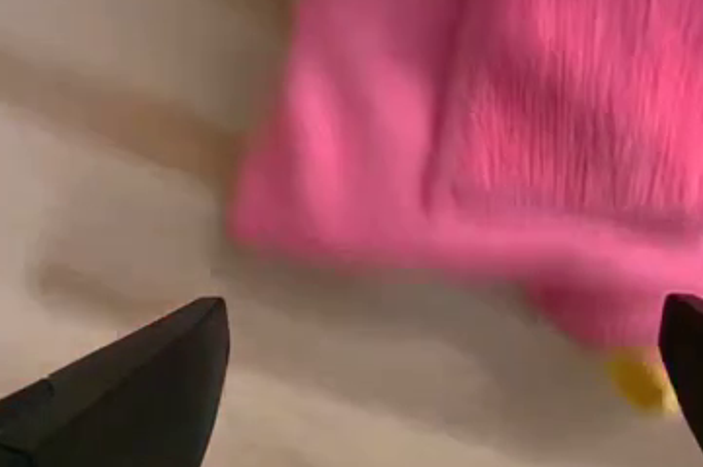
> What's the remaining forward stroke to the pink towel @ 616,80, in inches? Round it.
2 inches
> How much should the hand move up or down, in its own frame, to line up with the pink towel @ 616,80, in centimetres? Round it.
3 centimetres up
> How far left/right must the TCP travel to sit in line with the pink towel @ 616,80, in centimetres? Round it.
4 centimetres right
